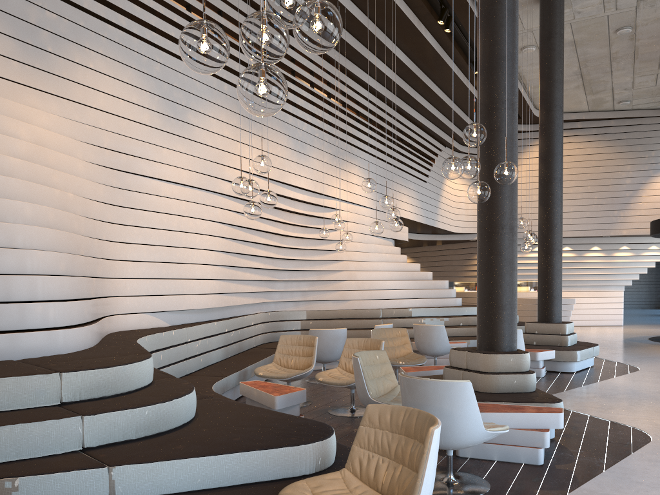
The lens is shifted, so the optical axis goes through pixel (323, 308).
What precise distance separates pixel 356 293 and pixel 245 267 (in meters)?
2.68

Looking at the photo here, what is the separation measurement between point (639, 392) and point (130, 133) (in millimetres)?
6587

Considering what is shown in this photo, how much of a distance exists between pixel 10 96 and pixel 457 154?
13.9m

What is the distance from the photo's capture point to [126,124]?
18.9 feet

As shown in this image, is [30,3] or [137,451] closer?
[137,451]

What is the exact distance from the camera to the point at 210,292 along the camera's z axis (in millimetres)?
7050

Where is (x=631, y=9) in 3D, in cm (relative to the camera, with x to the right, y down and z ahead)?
(526, -511, 971)

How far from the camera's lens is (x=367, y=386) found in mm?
4673

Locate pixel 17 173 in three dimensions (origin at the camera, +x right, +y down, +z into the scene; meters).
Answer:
(-2.32, -1.03, 4.32)

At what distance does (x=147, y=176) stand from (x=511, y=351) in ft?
13.6

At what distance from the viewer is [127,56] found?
5768 mm

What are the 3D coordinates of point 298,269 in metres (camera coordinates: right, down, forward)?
(-0.43, -0.69, 9.83)

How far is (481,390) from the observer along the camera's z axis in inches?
205

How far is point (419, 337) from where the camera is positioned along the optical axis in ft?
28.0

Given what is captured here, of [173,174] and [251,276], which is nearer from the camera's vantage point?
[173,174]

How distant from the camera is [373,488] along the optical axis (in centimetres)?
272

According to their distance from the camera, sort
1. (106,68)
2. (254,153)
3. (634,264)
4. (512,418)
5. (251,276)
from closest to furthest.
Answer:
(512,418) → (106,68) → (254,153) → (251,276) → (634,264)

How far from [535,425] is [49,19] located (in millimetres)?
5322

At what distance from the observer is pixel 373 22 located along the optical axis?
377 inches

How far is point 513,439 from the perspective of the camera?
4.31 metres

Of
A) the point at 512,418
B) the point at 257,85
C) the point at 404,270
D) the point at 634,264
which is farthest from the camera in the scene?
the point at 634,264

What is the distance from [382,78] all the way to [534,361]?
6.36m

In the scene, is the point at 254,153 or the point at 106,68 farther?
the point at 254,153
